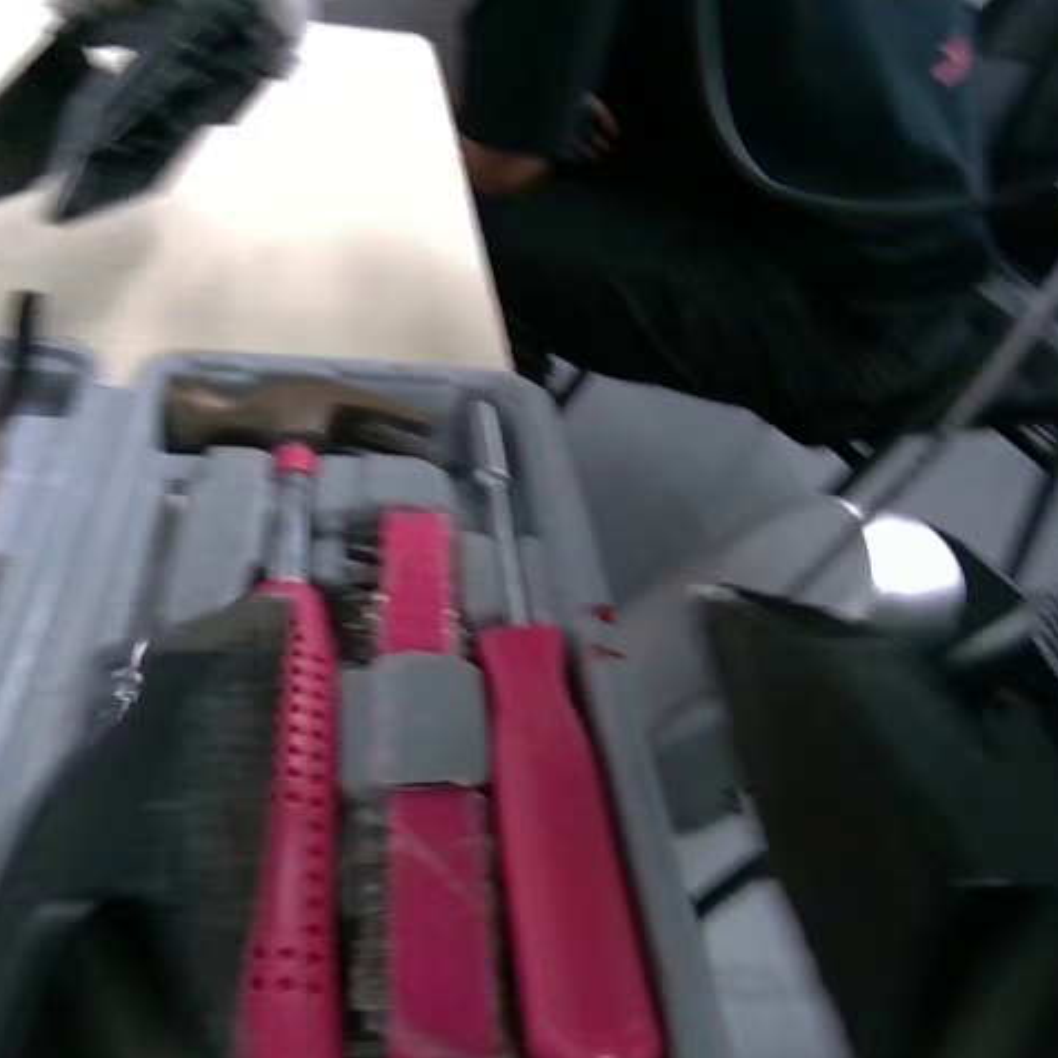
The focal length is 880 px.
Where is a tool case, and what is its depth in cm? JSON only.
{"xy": [130, 536], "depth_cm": 19.9}
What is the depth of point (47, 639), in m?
0.171
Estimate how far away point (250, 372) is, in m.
0.246
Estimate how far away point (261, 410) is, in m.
0.237
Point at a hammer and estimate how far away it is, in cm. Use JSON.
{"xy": [327, 414], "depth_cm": 23.7}
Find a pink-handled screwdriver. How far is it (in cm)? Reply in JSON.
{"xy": [583, 987], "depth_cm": 13.8}
